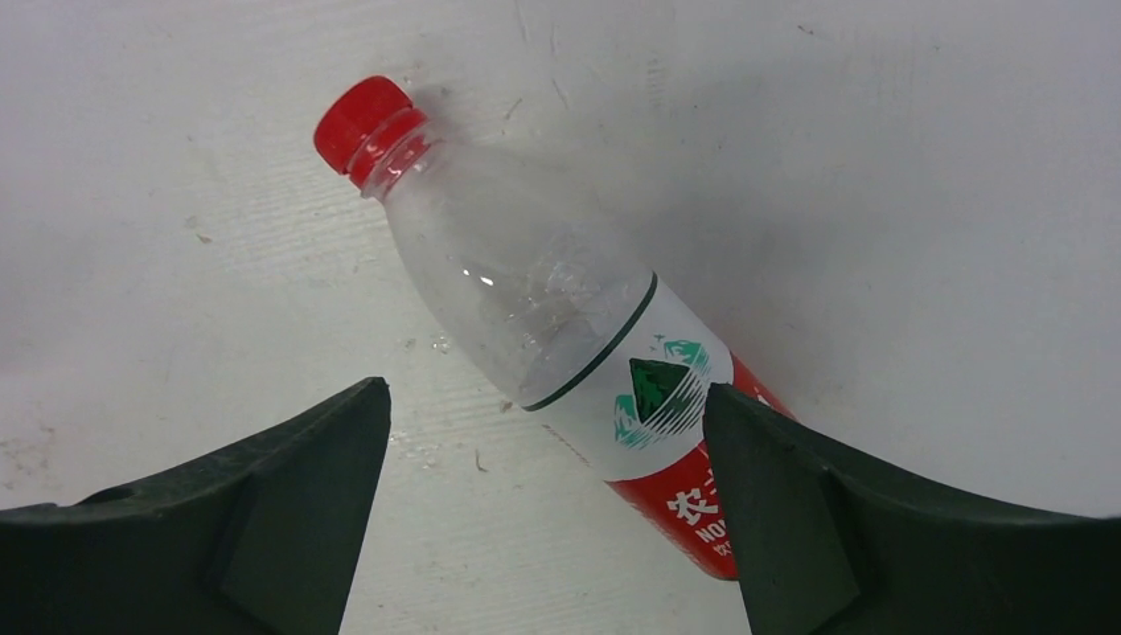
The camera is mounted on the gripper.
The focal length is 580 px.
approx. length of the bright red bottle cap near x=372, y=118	0.03 m
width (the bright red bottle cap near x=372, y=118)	0.02 m
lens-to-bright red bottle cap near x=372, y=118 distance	0.16 m
